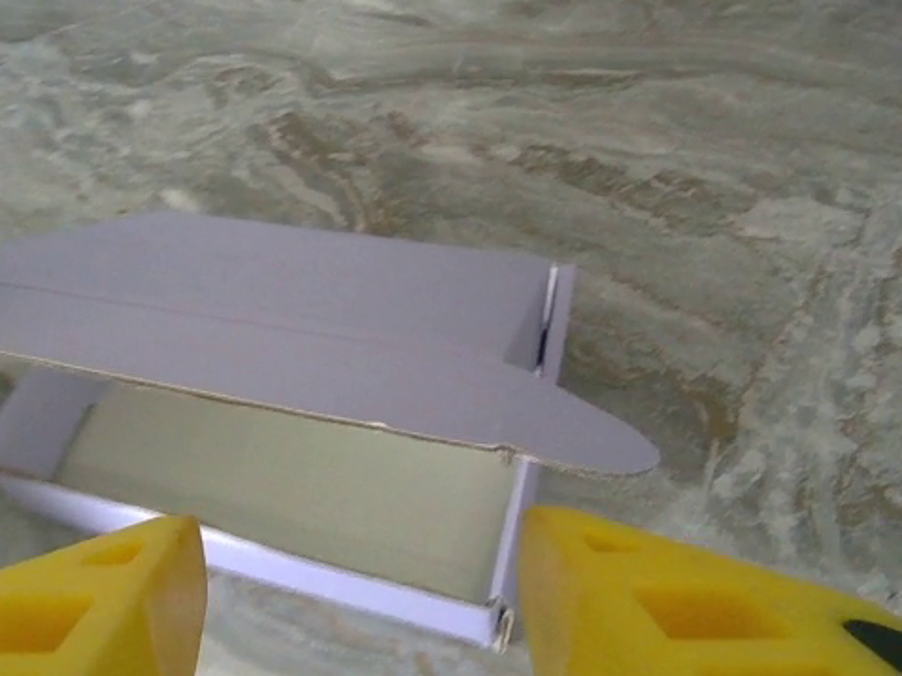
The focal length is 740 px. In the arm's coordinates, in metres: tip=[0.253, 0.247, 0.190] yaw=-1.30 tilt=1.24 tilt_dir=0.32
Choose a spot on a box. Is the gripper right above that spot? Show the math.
Box: pixel (299, 512)
Going straight down, the gripper lands: below the picture
Offset right in the picture ≈ -0.051 m
Offset up in the picture ≈ 0.096 m
Picture right, in the arm's axes = (cos(yaw), sin(yaw)) = (cos(-1.30), sin(-1.30)) = (0.267, -0.964)
Picture up, in the arm's axes = (-sin(yaw), cos(yaw)) = (0.964, 0.267)
Move = offset right · picture right + offset up · picture up = -0.051 · (0.267, -0.964) + 0.096 · (0.964, 0.267) = (0.079, 0.075) m
Goal = tip + move = (0.253, 0.247) + (0.079, 0.075) = (0.332, 0.322) m
Distance to move = √(0.079² + 0.075²) = 0.109 m
Lined up (within 0.02 m)? 0.109 ≥ 0.02, so no
